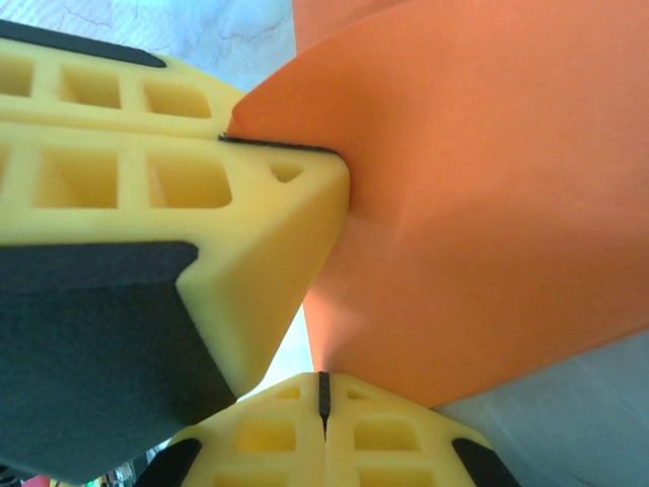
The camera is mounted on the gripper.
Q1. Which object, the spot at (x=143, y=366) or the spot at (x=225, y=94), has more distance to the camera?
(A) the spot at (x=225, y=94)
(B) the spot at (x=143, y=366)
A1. A

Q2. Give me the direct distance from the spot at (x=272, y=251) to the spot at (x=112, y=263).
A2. 1.8 centimeters

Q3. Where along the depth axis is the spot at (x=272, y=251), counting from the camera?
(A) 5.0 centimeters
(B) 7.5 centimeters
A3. A

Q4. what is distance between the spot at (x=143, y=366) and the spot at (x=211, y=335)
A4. 0.9 centimeters

